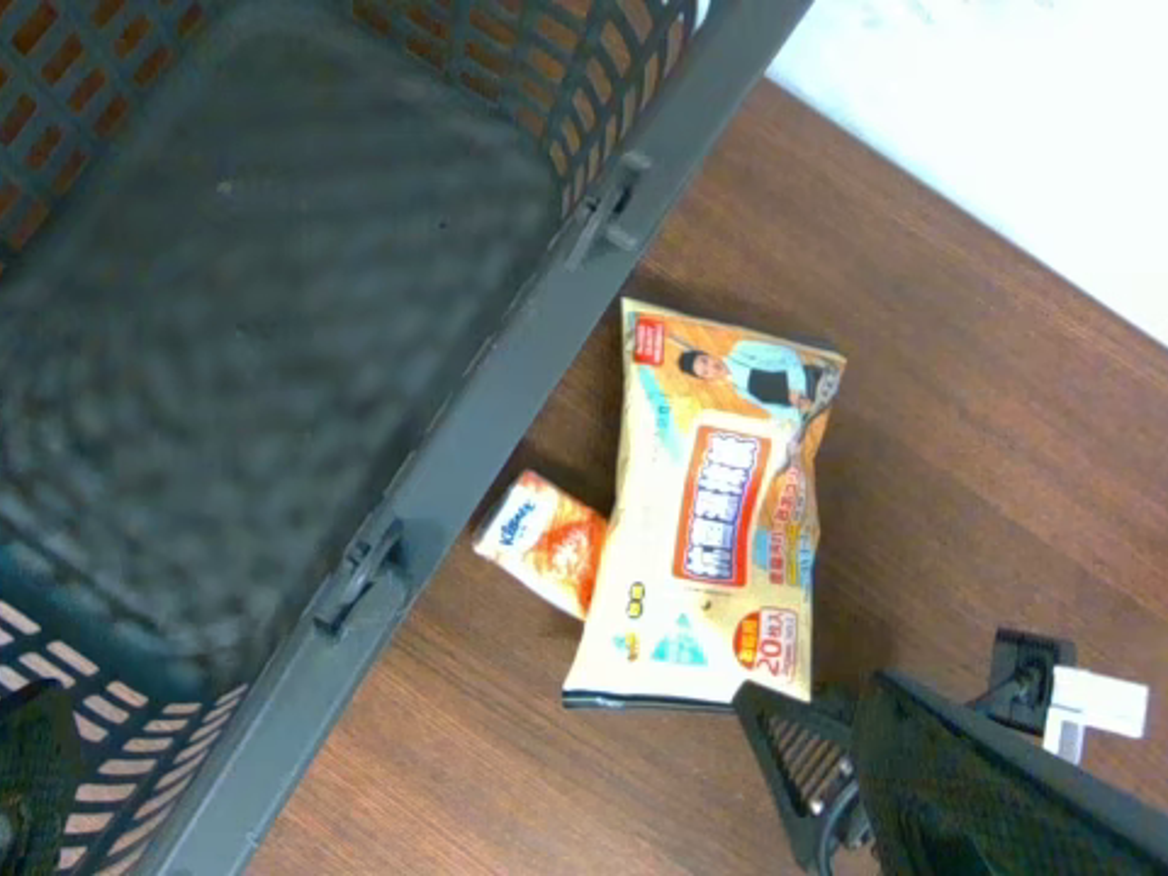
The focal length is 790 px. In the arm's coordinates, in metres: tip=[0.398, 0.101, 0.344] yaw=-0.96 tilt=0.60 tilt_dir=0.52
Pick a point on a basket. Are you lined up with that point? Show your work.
Basket: at (164, 264)
Spot straight below the gripper: (433, 590)
Gap right in the picture ≈ -0.150 m
Gap up in the picture ≈ 0.177 m
Picture right, in the arm's axes = (cos(yaw), sin(yaw)) = (cos(-0.96), sin(-0.96)) = (0.574, -0.819)
Picture up, in the arm's axes = (-sin(yaw), cos(yaw)) = (0.819, 0.574)
Move = gap right · picture right + gap up · picture up = -0.150 · (0.574, -0.819) + 0.177 · (0.819, 0.574) = (0.059, 0.224) m
Goal = tip + move = (0.398, 0.101) + (0.059, 0.224) = (0.457, 0.325) m
Distance to move = √(0.059² + 0.224²) = 0.232 m
Lined up (within 0.02 m)? 0.232 ≥ 0.02, so no
